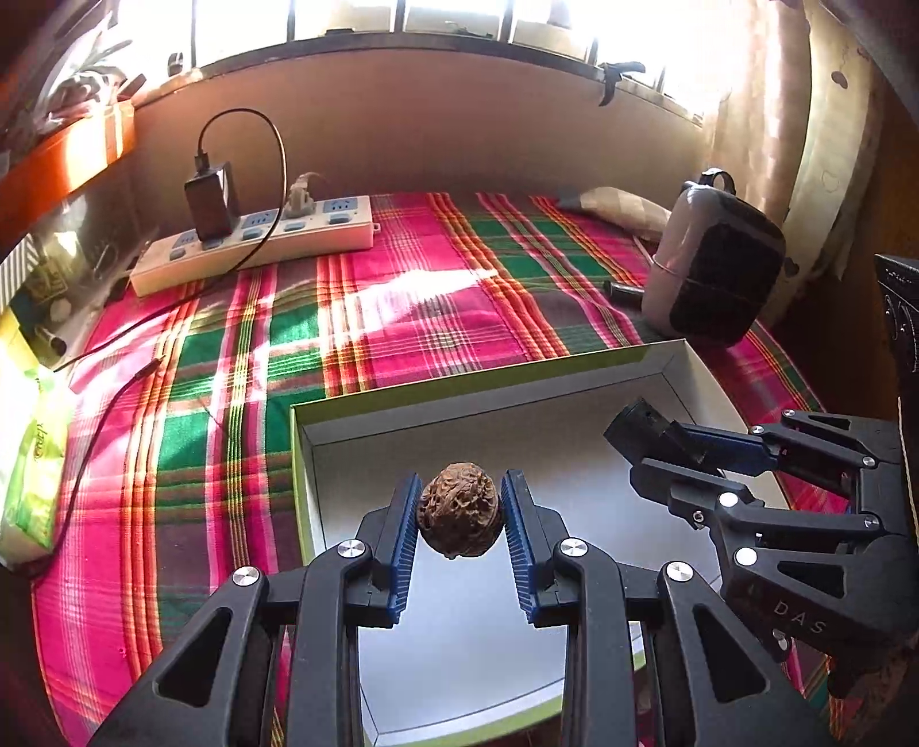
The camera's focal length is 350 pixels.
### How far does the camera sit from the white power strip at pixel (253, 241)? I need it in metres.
Approximately 0.250 m.

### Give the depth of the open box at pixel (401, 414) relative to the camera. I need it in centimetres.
Around 16.9 cm.

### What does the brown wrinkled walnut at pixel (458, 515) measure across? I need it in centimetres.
2.8 cm

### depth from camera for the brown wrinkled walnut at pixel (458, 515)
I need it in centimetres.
Roughly 9.8 cm.

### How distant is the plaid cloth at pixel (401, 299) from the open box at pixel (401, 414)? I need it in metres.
Estimated: 0.108 m.

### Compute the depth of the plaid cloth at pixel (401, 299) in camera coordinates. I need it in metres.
Looks like 0.245 m.

